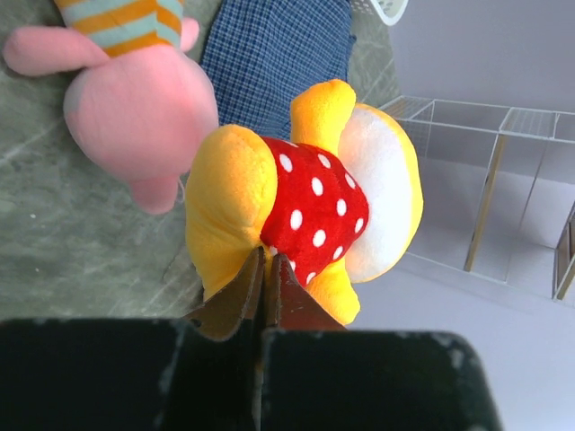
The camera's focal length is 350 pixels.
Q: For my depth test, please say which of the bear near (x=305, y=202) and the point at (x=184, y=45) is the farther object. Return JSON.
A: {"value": "point at (x=184, y=45)"}
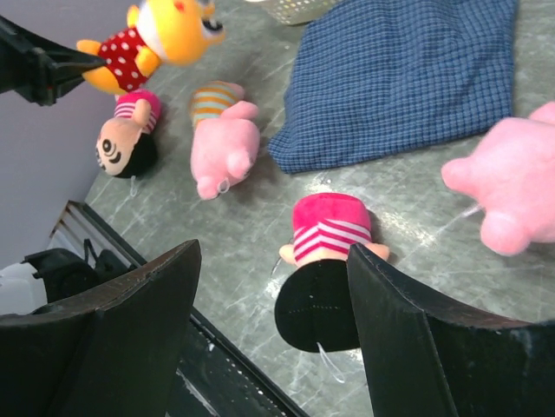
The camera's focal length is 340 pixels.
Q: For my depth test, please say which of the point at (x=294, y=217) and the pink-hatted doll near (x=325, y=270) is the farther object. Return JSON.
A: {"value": "point at (x=294, y=217)"}
